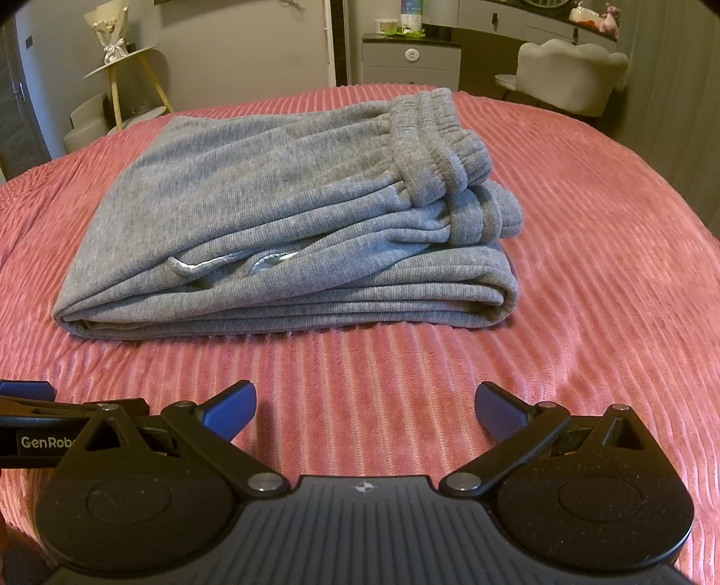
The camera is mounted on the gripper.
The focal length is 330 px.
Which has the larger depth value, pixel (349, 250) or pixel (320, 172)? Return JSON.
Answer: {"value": "pixel (320, 172)"}
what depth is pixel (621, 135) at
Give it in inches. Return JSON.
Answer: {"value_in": 39.9}
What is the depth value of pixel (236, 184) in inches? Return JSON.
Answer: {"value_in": 7.9}
